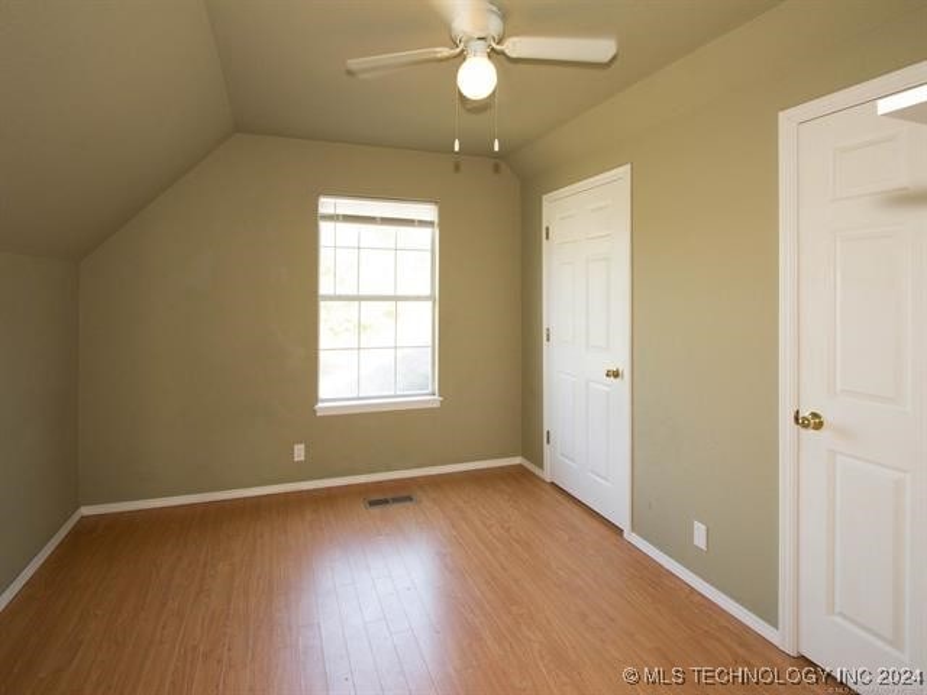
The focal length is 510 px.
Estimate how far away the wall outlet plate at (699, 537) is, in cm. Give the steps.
Edge pixels: (700, 522), (700, 549)
Physical span ≈ 13.6 cm
Span in the image = 549 - 522 = 27 px
Distance = focal length × physical span / span in the image = 510 × 13.6 / 27 = 256.9 cm
